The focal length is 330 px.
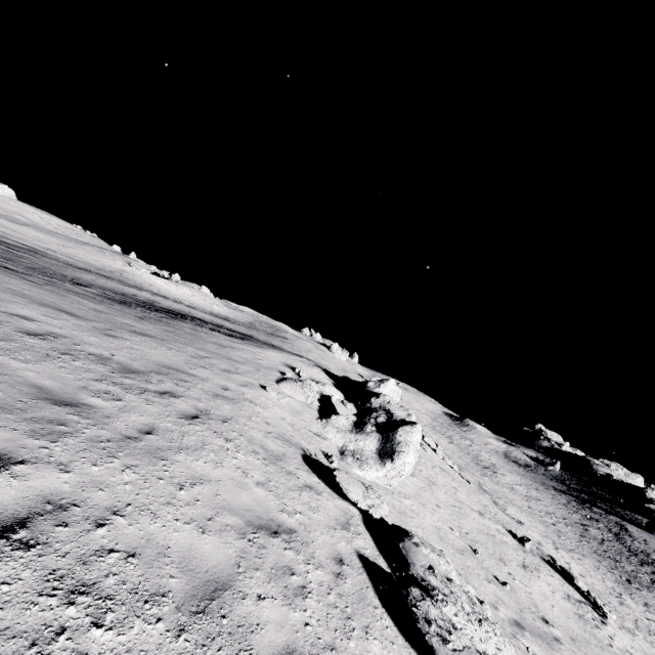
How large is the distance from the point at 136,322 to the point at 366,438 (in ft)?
33.2

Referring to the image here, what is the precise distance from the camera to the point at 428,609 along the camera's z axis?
5309mm

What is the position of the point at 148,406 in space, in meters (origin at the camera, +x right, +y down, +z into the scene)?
(-3.74, 1.66, 6.86)

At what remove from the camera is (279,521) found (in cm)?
576

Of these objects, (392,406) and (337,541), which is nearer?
(337,541)

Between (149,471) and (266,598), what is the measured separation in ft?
8.01

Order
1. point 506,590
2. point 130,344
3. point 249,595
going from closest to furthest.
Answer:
point 249,595 → point 130,344 → point 506,590

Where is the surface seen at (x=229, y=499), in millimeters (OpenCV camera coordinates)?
(-1626, 2869, 5449)

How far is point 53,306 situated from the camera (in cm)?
1001

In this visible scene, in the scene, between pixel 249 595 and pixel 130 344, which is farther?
pixel 130 344

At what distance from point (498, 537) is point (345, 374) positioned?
122 ft

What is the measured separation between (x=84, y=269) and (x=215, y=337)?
2063 cm

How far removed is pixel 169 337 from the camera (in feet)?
42.8

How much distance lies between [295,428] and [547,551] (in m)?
22.8

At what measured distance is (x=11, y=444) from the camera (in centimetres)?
416

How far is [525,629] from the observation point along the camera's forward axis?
351 inches

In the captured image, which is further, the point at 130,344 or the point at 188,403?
the point at 130,344

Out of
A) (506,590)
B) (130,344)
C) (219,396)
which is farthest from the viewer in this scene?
(506,590)

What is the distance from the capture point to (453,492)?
1706cm

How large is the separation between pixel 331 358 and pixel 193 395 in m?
51.5

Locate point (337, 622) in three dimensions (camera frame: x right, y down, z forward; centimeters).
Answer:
(13, 406, 450)

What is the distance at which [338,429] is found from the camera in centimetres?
1269

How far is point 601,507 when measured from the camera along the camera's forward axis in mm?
59688
